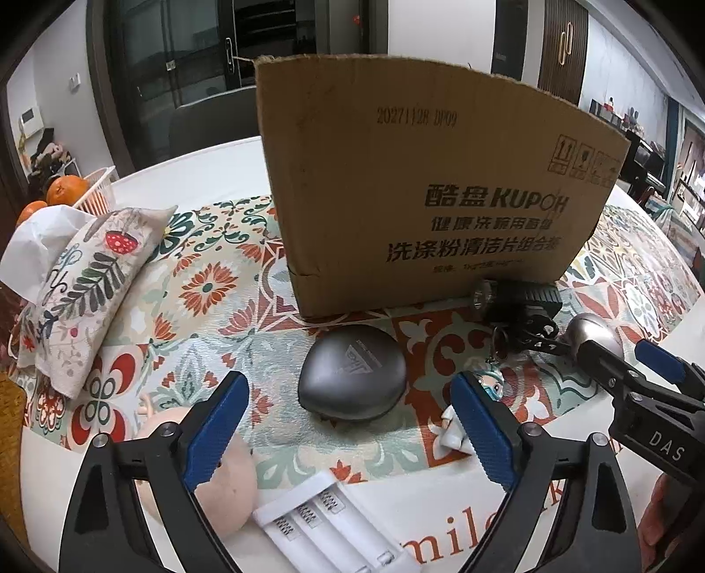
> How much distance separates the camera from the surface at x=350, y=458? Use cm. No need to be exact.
Around 12 cm
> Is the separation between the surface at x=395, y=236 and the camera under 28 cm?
Yes
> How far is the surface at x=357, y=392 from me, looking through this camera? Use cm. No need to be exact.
Around 12 cm
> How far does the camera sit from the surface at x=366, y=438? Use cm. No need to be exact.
Around 13 cm
